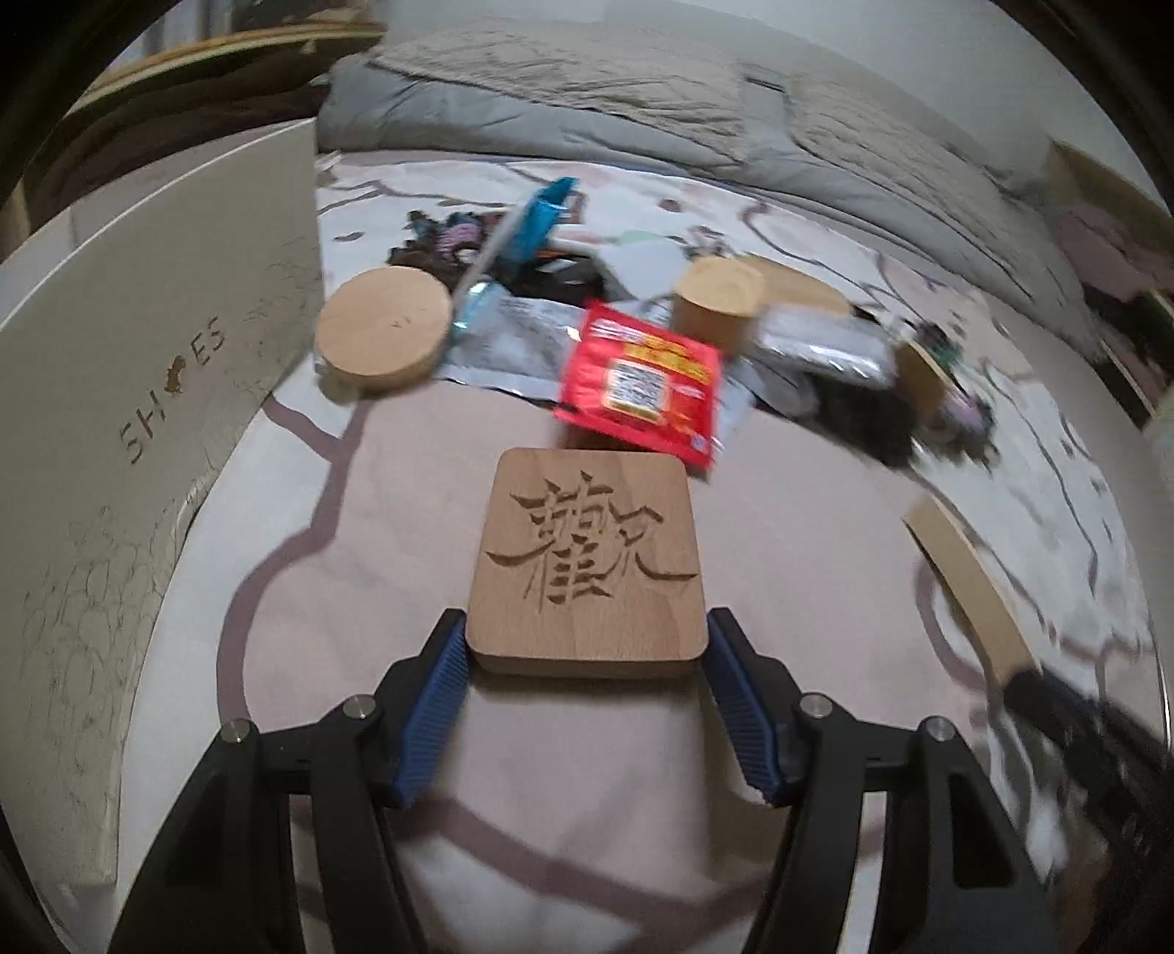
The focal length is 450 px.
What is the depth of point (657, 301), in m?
0.213
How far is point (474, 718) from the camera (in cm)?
10.9
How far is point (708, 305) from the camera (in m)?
0.185
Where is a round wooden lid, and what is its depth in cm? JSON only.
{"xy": [385, 326], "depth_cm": 18.2}
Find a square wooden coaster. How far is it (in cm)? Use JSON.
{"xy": [588, 568], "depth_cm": 12.2}
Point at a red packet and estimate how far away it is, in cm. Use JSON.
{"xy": [637, 382], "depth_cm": 17.1}
